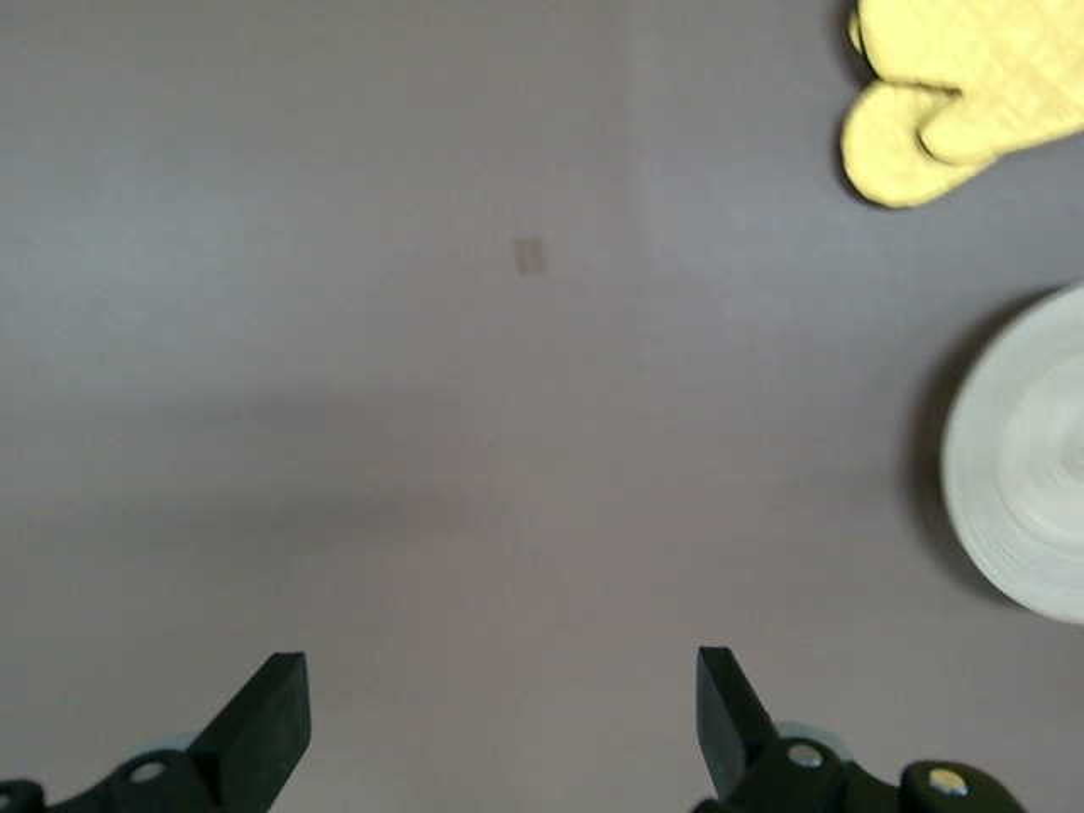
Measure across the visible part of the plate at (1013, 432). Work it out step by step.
True size ≈ 24.1 cm
Opposite edges: (1012, 320), (1012, 598)
Apparent size = 598 - 320 = 278 px
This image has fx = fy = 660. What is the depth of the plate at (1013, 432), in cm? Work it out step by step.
Distance = focal length * true size / apparent size = 660 * 24.1 / 278 = 57.2 cm
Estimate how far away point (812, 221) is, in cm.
55.0
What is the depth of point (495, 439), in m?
0.576
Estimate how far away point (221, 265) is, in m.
0.552
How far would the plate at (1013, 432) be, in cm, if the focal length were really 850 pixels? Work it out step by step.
Distance = focal length * true size / apparent size = 850 * 24.1 / 278 = 73.7 cm
